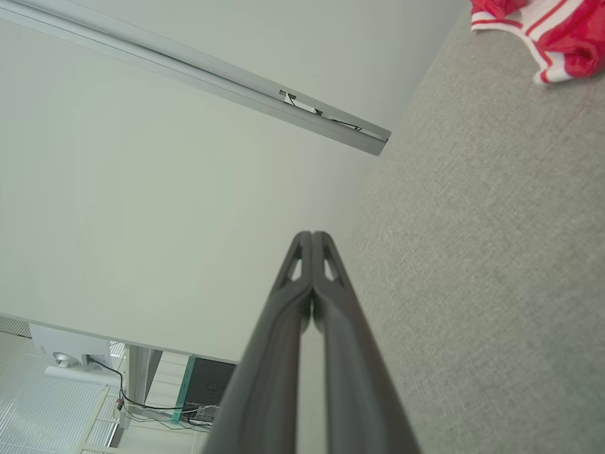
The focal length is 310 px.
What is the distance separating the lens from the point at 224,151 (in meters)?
0.714

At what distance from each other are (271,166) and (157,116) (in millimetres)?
262

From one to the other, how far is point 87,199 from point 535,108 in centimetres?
93.7

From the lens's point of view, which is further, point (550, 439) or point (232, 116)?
point (232, 116)

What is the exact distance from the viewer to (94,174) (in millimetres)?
761

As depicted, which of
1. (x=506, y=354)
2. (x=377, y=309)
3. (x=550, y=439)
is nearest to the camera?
(x=550, y=439)

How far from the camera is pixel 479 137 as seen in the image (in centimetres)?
21.1

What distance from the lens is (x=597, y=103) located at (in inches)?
5.44

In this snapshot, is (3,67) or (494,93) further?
(3,67)

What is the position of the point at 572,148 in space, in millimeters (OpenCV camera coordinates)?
(135, -39, 145)

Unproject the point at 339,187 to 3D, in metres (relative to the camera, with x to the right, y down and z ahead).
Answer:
(0.092, -0.099, 0.761)

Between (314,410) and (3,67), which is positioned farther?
(3,67)

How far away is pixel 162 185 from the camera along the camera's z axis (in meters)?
0.773

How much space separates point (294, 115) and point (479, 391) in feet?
2.010

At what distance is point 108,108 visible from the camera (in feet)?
2.172

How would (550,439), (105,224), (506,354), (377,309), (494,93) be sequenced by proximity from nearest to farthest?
(550,439) < (506,354) < (494,93) < (377,309) < (105,224)

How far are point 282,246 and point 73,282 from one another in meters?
0.692

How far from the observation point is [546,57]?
0.171m

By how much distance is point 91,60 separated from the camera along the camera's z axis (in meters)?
0.607

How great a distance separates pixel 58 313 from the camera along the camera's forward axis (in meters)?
1.099

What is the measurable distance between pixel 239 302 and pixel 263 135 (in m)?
0.583

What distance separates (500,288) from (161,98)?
698 millimetres

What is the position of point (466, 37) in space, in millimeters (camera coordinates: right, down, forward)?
(155, -181, 281)
